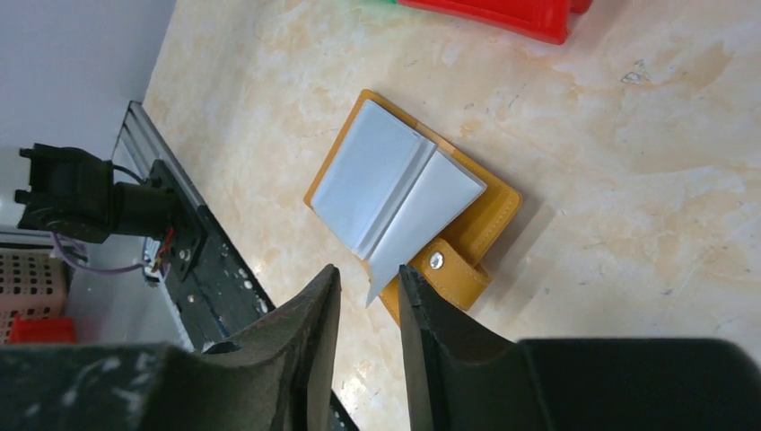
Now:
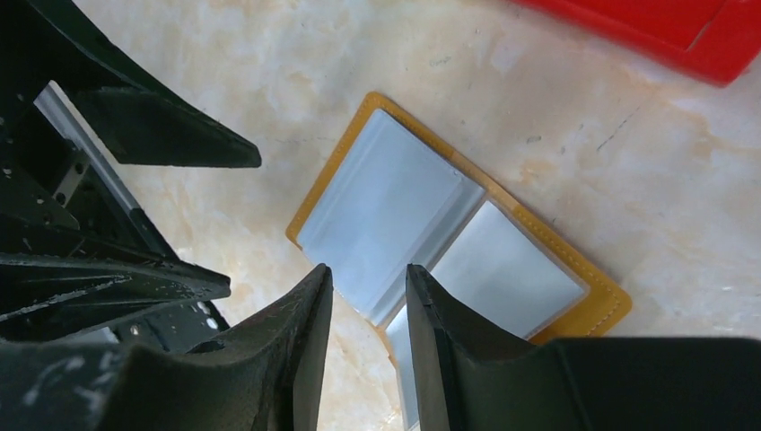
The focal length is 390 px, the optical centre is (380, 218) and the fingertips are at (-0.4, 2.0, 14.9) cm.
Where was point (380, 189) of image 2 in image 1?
[367, 155]
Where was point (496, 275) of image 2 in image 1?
[439, 199]
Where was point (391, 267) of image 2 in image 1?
[372, 212]
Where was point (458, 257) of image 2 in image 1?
[416, 194]
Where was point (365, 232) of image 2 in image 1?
[356, 187]
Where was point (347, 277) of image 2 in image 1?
[343, 223]
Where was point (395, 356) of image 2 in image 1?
[373, 279]
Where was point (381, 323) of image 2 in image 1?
[366, 258]
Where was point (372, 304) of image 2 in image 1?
[359, 241]
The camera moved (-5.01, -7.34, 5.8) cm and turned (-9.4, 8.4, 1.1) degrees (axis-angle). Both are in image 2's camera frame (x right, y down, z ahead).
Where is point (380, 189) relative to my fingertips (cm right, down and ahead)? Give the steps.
Match in image 1: (367, 155)
Lens distortion: small
With the camera's turn undone = (367, 155) rotated by (9.4, -8.4, -1.1) degrees = (305, 86)
Parallax in y = 86 - 189 = -103 px
Pixels from centre = 86 - 218 = -132 px
Depth = (focal length * move down - pixels from centre * move ahead) / parallax = (390 * (-7.34) - (-132) * 5.8) / (-103) = (-2862.6 - (-765.6)) / (-103) = -2097 / (-103) = 20.4 cm
Right of the camera = (x - centre x) * depth / focal length = (380 - 380) * 20.4 / 390 = 0.0 cm
Down from the camera = (y - centre y) * depth / focal length = (189 - 218) * 20.4 / 390 = -1.5 cm
From the fingertips = (right, down, depth) - fingertips = (0.0, -1.5, 20.4) - (-0.4, 2.0, 14.9) = (0.4, -3.5, 5.5) cm
Would the fingertips close on that exact spot? no
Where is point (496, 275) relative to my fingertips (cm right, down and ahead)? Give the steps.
Match in image 1: (439, 199)
Lens distortion: small
With the camera's turn undone = (439, 199) rotated by (9.4, -8.4, -1.1) degrees = (381, 134)
Parallax in y = 134 - 275 = -141 px
Pixels from centre = 134 - 218 = -84 px
Depth = (focal length * move down - pixels from centre * move ahead) / parallax = (390 * (-7.34) - (-84) * 5.8) / (-141) = (-2862.6 - (-487.2)) / (-141) = -2375.4 / (-141) = 16.8 cm
Right of the camera = (x - centre x) * depth / focal length = (496 - 380) * 16.8 / 390 = 5.0 cm
Down from the camera = (y - centre y) * depth / focal length = (275 - 218) * 16.8 / 390 = 2.5 cm
From the fingertips = (right, down, depth) - fingertips = (5.0, 2.5, 16.8) - (-0.4, 2.0, 14.9) = (5.4, 0.5, 1.9) cm
Would the fingertips close on that exact spot? no
